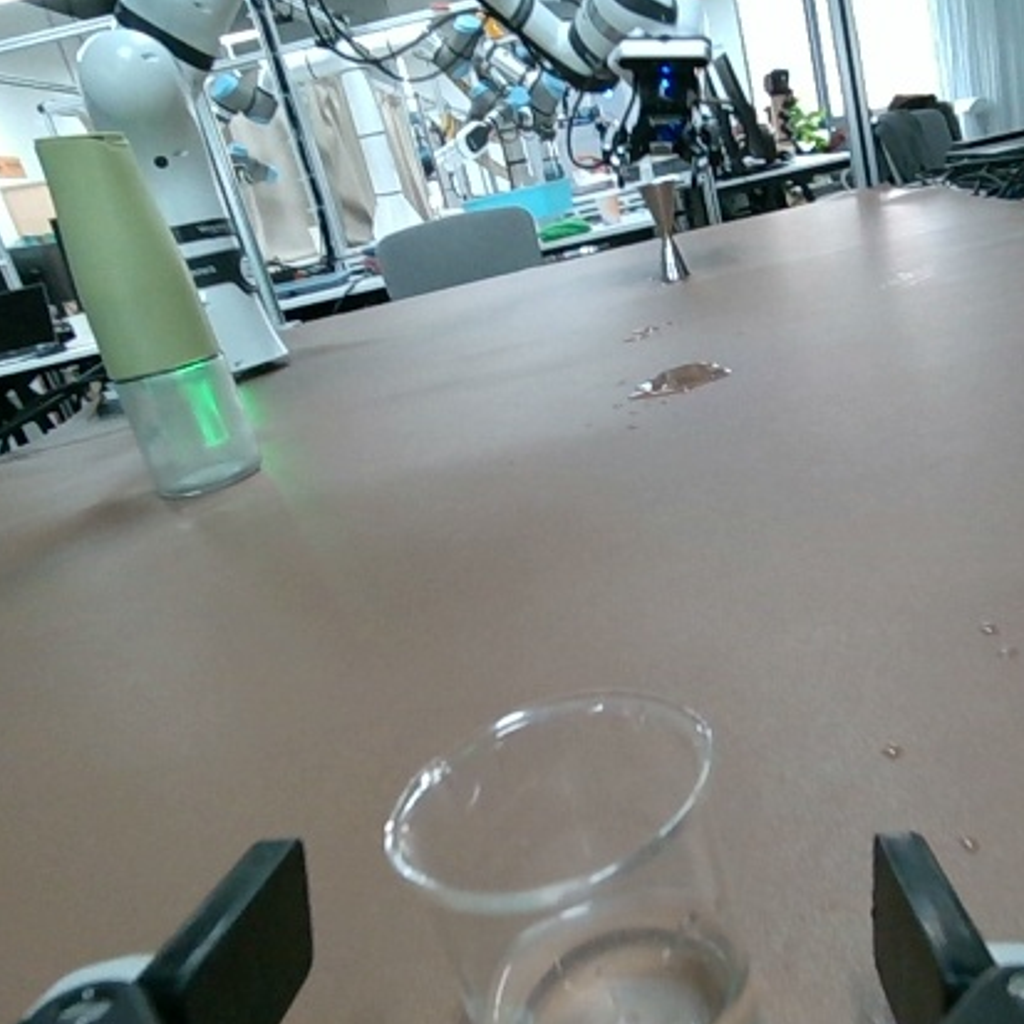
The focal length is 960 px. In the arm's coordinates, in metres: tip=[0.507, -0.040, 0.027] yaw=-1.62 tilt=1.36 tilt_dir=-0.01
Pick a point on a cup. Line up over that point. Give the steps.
Cup: at (556, 846)
Where the gripper would land: (640, 1007)
Offset right in the image: about -0.021 m
Offset up in the image: about 0.051 m
Image right, in the arm's axes = (cos(yaw), sin(yaw)) = (cos(-1.62), sin(-1.62)) = (-0.049, -0.999)
Image up, in the arm's axes = (-sin(yaw), cos(yaw)) = (0.999, -0.049)
Move = offset right * image right + offset up * image up = -0.021 * (-0.049, -0.999) + 0.051 * (0.999, -0.049) = (0.052, 0.018) m
Goal = tip + move = (0.507, -0.040) + (0.052, 0.018) = (0.559, -0.022) m
Distance to move = sqrt(0.052^2 + 0.018^2) = 0.055 m
Lined up already (within 0.02 m)? 0.055 >= 0.02, so no
